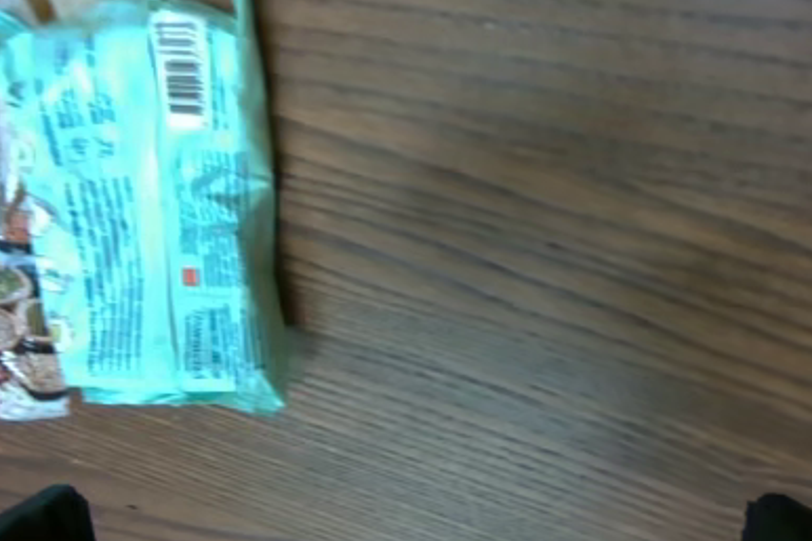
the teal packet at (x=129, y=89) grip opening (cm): 7
